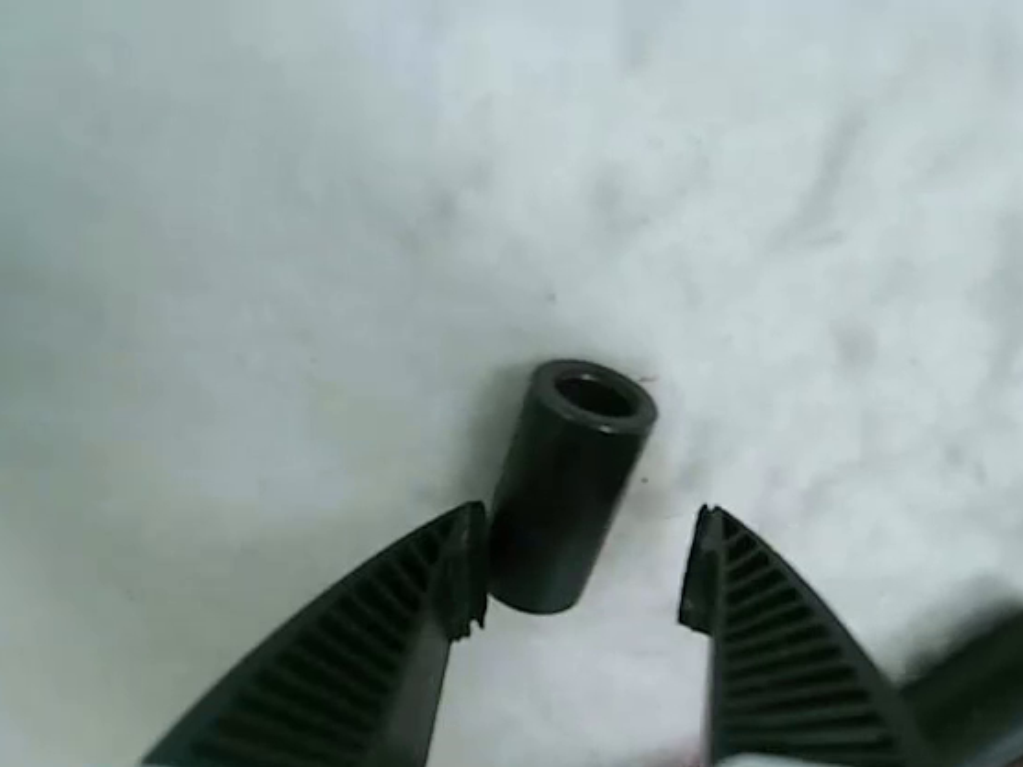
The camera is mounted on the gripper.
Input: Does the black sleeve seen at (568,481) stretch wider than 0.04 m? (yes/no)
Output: No
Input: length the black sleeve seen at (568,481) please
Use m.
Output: around 0.042 m
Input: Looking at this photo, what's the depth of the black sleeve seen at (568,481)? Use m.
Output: 0.124 m.
